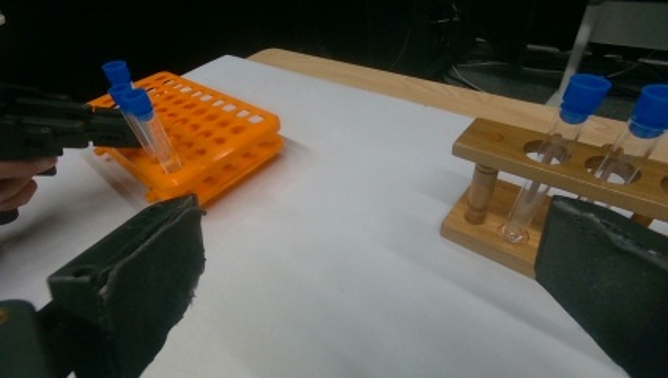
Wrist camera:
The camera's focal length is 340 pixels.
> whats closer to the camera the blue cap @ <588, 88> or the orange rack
Pretty sure it's the blue cap.
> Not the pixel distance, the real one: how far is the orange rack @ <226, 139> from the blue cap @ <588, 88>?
Close to 10.5 inches.
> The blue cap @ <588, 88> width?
0.6 inches
